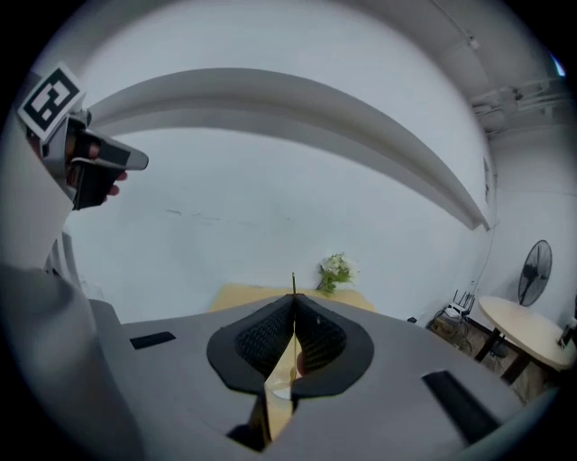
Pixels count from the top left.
Depth of the spot at (212, 286) from the viewer? Answer in mm. Number only. -> 498
In this picture, how far from the camera is the spot at (261, 182)? Answer in mm. Number only. -> 477
What's the as-the-crow-flies distance from the spot at (169, 288) to the spot at (222, 275)? Answer in mm. Number only. -> 288
From the camera, how far is the spot at (222, 275)? Answer in mm. Number only. -> 500
The spot at (376, 257) is it farther from camera than the spot at (217, 170)? Yes or no? -> Yes.
Depth of the spot at (169, 288) from the viewer? Answer in mm. Number only. -> 465
Guess how far the spot at (279, 266) is from the lens. Answer in mm. Number only. -> 535
